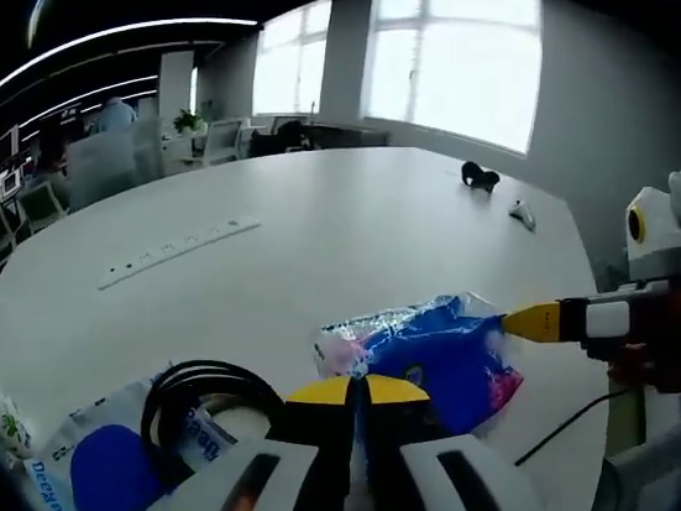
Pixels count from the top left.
Prompt: What's the distance to the spot at pixel 387,104 from the camera position?
Response: 234.8 centimeters

Prompt: What's the distance to the crinkly blue plastic packet at 449,350 from the camera position?
Response: 14.4 centimeters

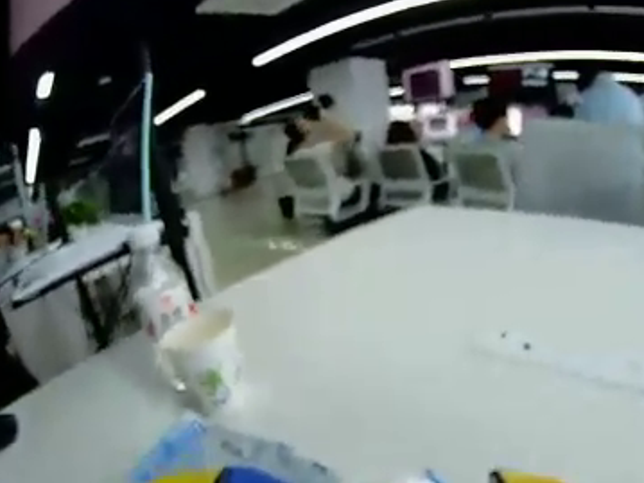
Prompt: What's the distance to the white power strip at 614,372 from the camera position?
Response: 25.5 centimeters

Prompt: What's the distance to the spot at pixel 388,342 from the camera position?
Response: 39.7 centimeters

